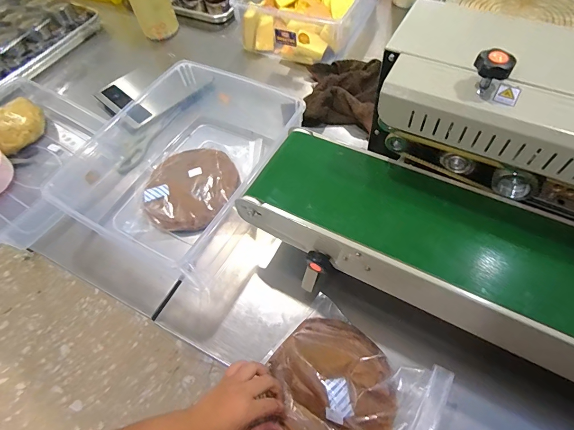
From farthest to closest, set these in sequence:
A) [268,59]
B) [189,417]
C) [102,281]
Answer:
[268,59] > [102,281] > [189,417]

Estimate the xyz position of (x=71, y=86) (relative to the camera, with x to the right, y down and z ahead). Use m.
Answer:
(-0.557, -0.334, 0.899)

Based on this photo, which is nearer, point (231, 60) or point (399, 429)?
point (399, 429)

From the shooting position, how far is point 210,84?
763 mm

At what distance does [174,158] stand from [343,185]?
36.3 cm

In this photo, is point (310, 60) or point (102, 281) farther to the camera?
point (310, 60)

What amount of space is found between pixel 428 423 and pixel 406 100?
37.9cm

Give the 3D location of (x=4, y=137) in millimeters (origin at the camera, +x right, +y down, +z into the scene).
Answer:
(-570, -157, 704)

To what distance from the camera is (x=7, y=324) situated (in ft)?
4.262

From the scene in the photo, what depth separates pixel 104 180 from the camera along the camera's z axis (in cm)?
66.6

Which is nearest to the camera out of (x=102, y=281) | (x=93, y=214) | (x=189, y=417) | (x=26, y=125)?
(x=189, y=417)

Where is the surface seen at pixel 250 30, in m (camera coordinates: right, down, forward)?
(-0.088, -0.454, 0.841)

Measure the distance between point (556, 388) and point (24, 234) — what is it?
844mm

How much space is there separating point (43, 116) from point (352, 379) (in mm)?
817

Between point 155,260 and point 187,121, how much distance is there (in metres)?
0.324

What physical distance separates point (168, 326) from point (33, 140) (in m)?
0.537

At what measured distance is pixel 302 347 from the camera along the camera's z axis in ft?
1.544

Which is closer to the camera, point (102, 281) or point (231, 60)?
point (102, 281)

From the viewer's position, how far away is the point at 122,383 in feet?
3.848

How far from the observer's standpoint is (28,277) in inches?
54.77

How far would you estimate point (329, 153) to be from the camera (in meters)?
0.494

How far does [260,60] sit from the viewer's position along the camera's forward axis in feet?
2.823

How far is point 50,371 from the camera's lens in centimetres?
121.0
